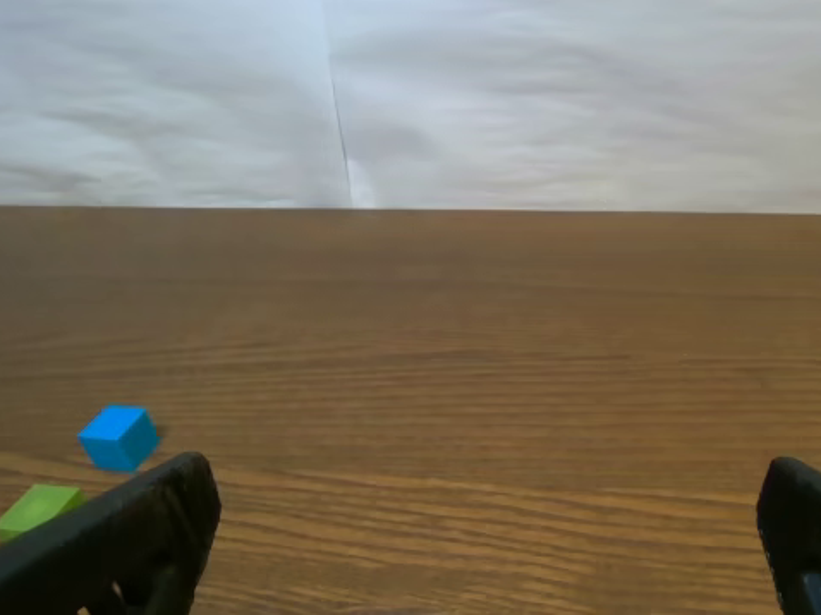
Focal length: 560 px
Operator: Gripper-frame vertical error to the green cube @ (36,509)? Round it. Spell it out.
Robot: Down six inches.
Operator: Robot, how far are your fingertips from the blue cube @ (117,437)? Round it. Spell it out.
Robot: Twelve inches.
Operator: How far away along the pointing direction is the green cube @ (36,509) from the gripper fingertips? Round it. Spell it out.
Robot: Five inches.
